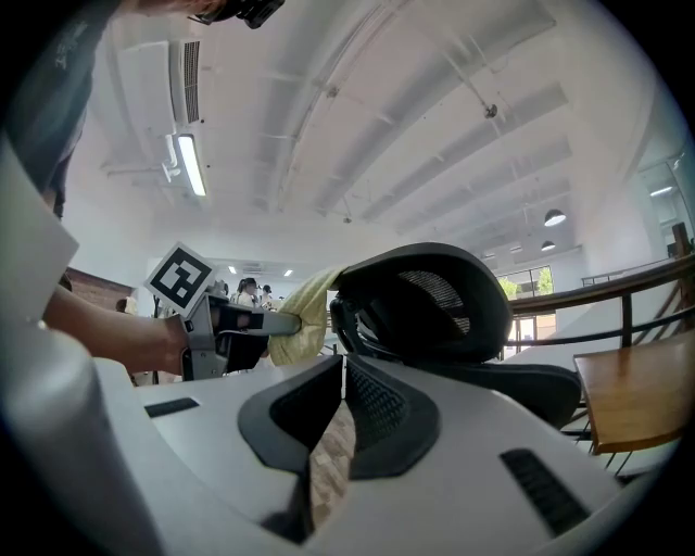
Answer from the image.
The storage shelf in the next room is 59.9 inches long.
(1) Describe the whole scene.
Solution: A wide-angle camera looks past gray and black gripper jaws toward a black chair in a bright indoor space with a white beamed ceiling. On the left, a person's arm is by a device with a square tag, and a pale yellow cloth hangs next to the chair. People stand in the background, and a wooden surface and a railing are on the right.
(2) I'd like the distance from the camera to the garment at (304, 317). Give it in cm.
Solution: 21 cm
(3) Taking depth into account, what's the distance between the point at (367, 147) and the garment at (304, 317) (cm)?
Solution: 324 cm
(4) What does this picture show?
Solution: It is a fisheye view from a gripper in a large white room, with a black mesh-backed chair in front and another gripper device holding a pale yellow cloth beside it.
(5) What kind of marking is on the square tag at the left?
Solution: It has a blocky black-and-white pattern, like a fiducial marker.
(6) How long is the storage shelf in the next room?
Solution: The storage shelf is 59.9 inches long.
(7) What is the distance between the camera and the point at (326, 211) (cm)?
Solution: 402 cm
